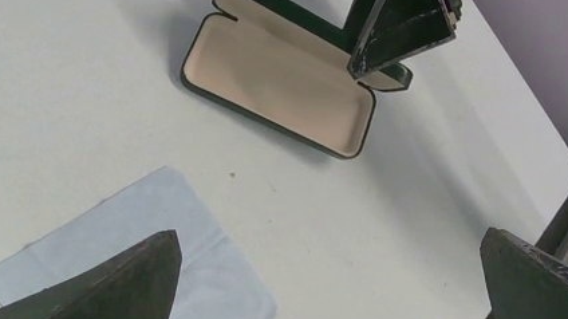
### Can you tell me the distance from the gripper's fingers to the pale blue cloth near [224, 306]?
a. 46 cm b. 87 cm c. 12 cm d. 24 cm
d. 24 cm

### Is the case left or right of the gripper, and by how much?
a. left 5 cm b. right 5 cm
a. left 5 cm

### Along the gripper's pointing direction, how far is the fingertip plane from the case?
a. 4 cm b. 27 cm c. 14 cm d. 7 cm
b. 27 cm

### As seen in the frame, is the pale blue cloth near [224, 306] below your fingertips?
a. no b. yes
b. yes

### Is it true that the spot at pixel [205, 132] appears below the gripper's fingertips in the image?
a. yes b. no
b. no

